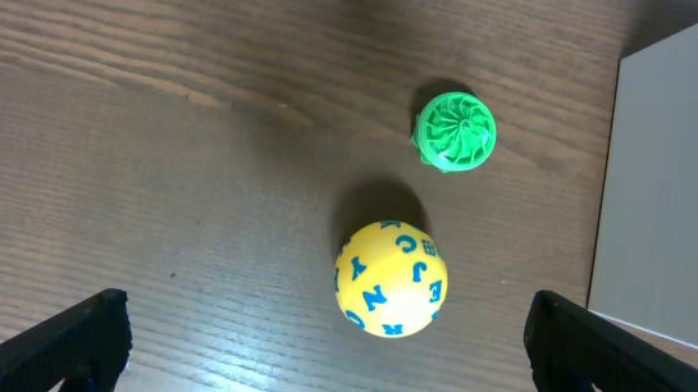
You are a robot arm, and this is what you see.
Input: A caption banner slides in from one edge of the photo. From which edge, bottom or top, must it come to cover the yellow ball at 391,268 before the green disc toy at 454,135?
Output: bottom
Input: Was the camera aimed too far right to have the green disc toy at 454,135 centred?
Output: no
